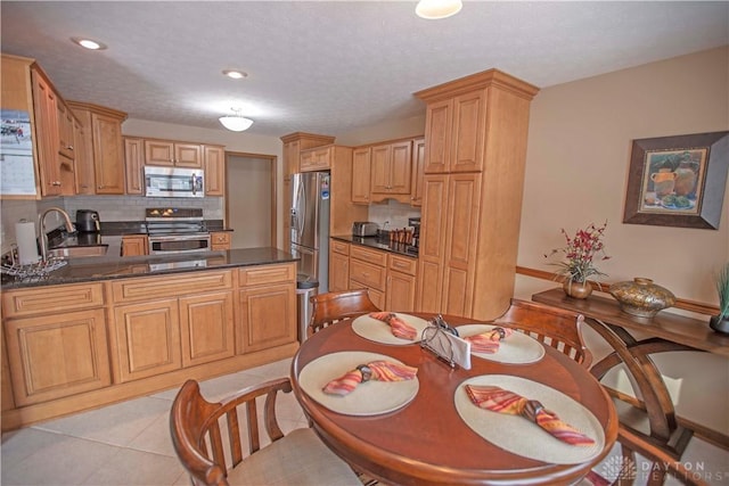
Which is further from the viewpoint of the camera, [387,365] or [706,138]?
[706,138]

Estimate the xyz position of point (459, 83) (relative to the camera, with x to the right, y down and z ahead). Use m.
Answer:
(0.75, -1.25, 2.69)

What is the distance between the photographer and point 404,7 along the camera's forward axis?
1.72 m

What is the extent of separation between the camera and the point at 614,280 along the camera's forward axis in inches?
98.5

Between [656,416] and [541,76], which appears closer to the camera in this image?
[656,416]

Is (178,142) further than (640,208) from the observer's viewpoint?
Yes

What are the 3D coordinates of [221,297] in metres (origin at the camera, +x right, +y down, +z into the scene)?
(-1.06, 0.40, 2.53)

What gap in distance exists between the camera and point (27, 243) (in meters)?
2.18

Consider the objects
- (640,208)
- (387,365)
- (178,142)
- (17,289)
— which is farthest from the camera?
(178,142)

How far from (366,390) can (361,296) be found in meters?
0.98

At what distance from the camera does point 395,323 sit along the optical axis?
1576mm

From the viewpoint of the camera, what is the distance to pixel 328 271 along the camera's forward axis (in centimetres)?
460

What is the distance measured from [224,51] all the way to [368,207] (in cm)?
280

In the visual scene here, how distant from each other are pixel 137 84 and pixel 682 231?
4.36 m

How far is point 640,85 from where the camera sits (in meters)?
2.32

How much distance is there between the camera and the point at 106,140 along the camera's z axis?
414 cm

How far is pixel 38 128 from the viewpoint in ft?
6.88

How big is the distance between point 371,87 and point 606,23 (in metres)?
1.67

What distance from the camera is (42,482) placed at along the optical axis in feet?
5.42

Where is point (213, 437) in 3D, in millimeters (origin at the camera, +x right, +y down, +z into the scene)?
(-454, 586, 1032)

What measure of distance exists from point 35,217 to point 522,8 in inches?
164

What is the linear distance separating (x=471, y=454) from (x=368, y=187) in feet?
11.8

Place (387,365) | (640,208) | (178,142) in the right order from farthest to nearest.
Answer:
(178,142)
(640,208)
(387,365)
